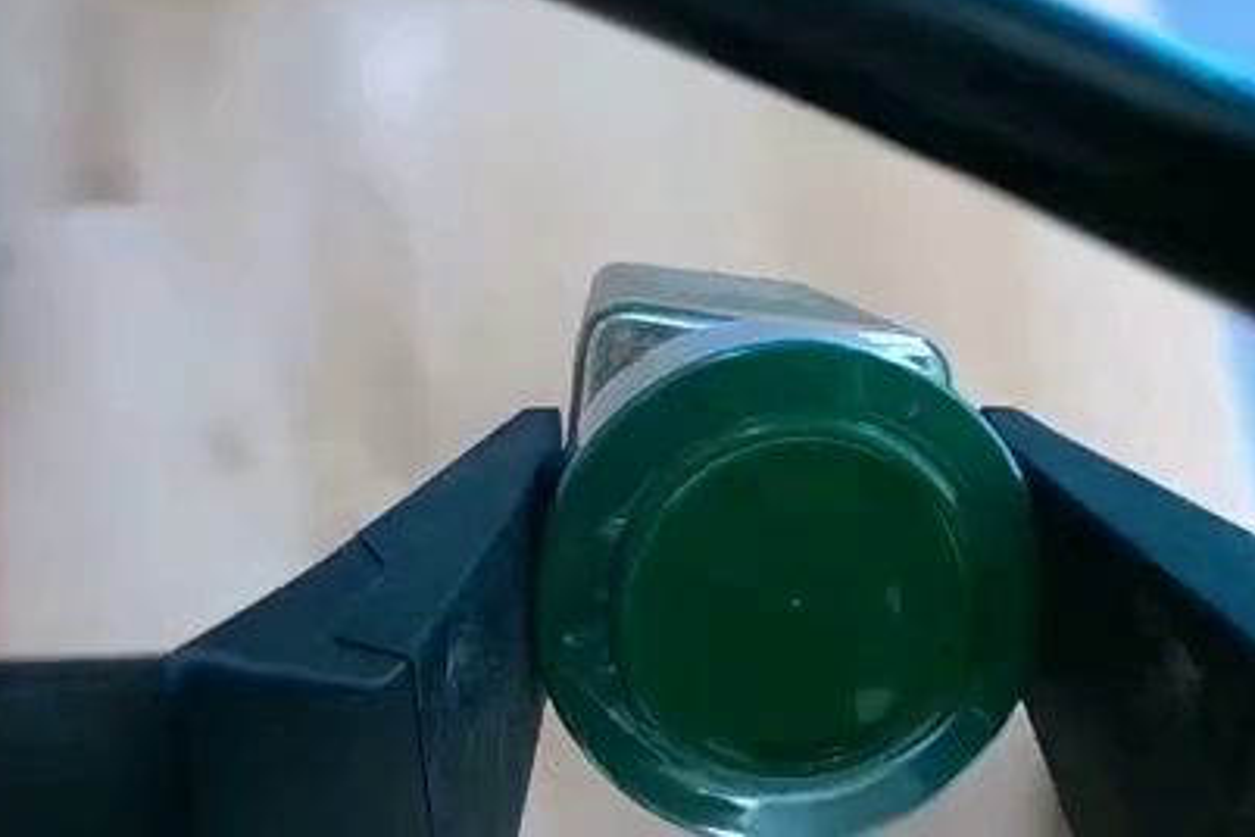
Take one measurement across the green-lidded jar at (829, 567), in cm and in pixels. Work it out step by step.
True size ≈ 4.2 cm
Edges: (545, 534), (1035, 592)
Size in pixels = √((1035 − 545)² + (592 − 534)²) = 493 px
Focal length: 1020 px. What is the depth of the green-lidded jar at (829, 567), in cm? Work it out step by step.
Depth = focal length × true size ÷ size in pixels = 1020 × 4.2 ÷ 493 = 8.7 cm
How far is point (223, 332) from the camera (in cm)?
36.6
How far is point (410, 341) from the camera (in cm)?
37.5
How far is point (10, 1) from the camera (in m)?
0.37
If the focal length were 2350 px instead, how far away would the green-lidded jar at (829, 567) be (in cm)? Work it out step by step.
Depth = focal length × true size ÷ size in pixels = 2350 × 4.2 ÷ 493 = 20.0 cm
